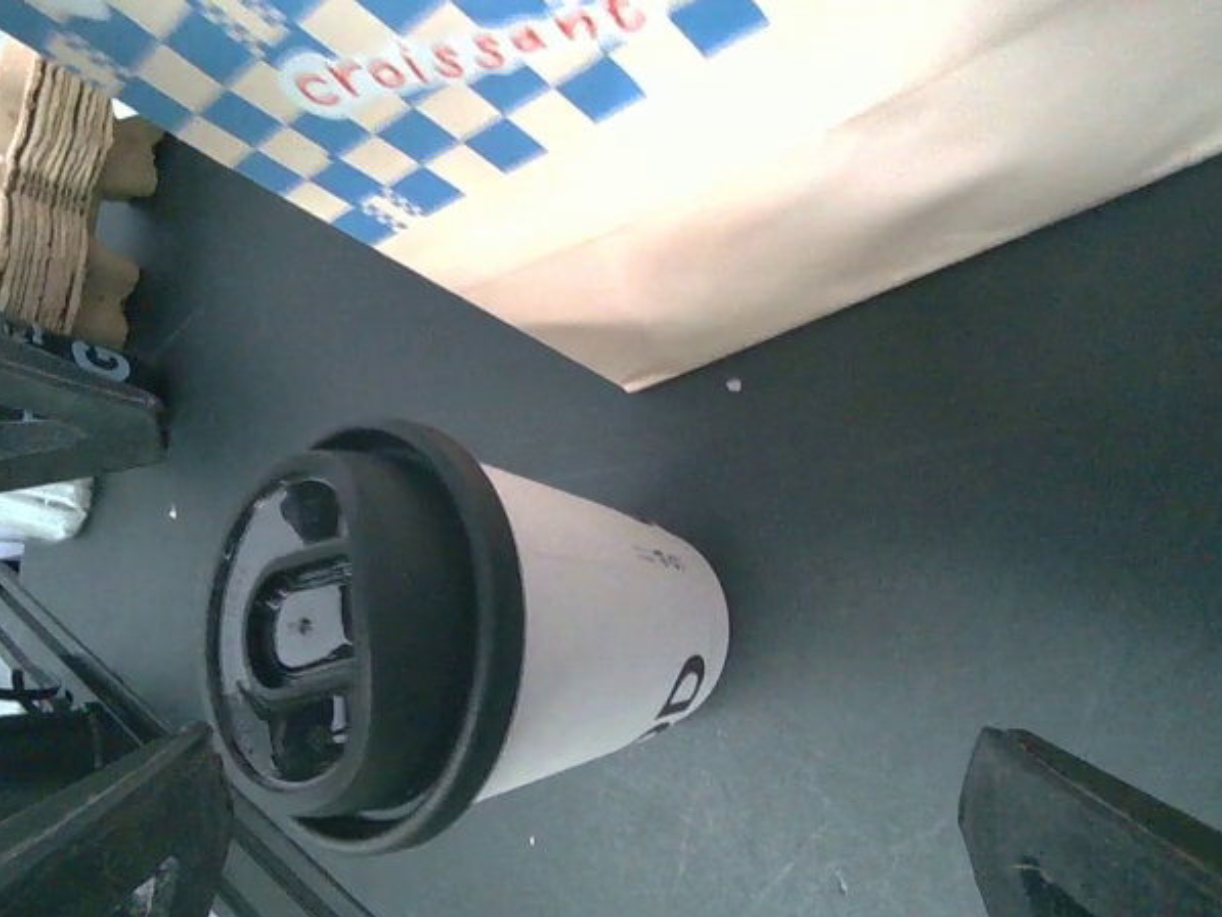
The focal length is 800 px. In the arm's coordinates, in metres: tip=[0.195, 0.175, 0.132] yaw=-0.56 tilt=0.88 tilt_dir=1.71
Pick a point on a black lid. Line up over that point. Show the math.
Black lid: at (365, 660)
Where the gripper would land: (923, 700)
Error right in the picture ≈ -0.052 m
Error up in the picture ≈ 0.013 m
Picture right, in the arm's axes = (cos(yaw), sin(yaw)) = (cos(-0.56), sin(-0.56)) = (0.847, -0.531)
Picture up, in the arm's axes = (-sin(yaw), cos(yaw)) = (0.531, 0.847)
Move = error right * picture right + error up * picture up = -0.052 * (0.847, -0.531) + 0.013 * (0.531, 0.847) = (-0.037, 0.039) m
Target = tip + move = (0.195, 0.175) + (-0.037, 0.039) = (0.158, 0.214) m
Distance to move = sqrt((-0.037)^2 + 0.039^2) = 0.054 m
Lined up before the move (within 0.02 m)? 0.054 >= 0.02, so no
